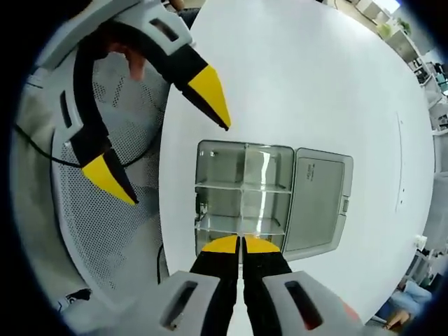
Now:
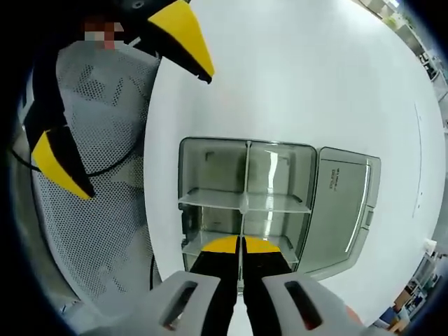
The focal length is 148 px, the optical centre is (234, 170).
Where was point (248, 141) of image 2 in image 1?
[246, 144]
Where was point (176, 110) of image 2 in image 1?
[189, 118]
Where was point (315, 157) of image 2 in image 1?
[293, 155]
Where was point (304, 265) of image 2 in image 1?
[292, 242]
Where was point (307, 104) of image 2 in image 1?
[291, 116]
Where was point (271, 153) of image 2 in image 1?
[264, 153]
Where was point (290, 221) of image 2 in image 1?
[278, 206]
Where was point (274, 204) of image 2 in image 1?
[265, 192]
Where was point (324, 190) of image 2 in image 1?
[302, 180]
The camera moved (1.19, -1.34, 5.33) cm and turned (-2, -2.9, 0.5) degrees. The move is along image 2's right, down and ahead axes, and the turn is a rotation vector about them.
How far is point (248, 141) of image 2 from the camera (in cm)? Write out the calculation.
Same point in image 1: (246, 144)
Lens distortion: small
Corrected for the turn = (246, 144) rotated by (2, 2.9, -0.5) degrees = (253, 138)
Disparity in x = 253 − 248 = 5 px, too small to triangulate
Depth ≈ 11.9 cm
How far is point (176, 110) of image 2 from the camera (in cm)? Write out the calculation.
Same point in image 1: (189, 118)
Lens distortion: too large to triangulate
Depth ≈ 16.4 cm
